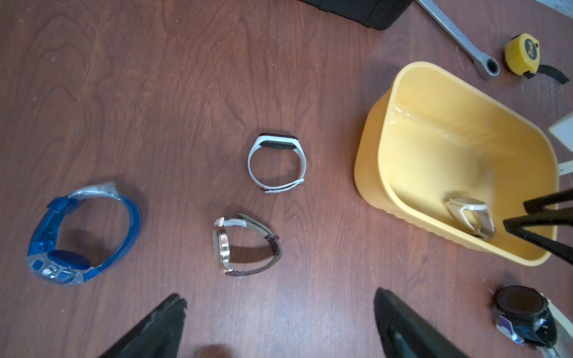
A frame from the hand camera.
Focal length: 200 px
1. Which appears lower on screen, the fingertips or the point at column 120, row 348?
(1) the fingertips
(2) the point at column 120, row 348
2
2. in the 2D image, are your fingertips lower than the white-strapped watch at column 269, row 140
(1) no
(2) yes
2
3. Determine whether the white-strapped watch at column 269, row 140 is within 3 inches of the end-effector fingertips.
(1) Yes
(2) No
2
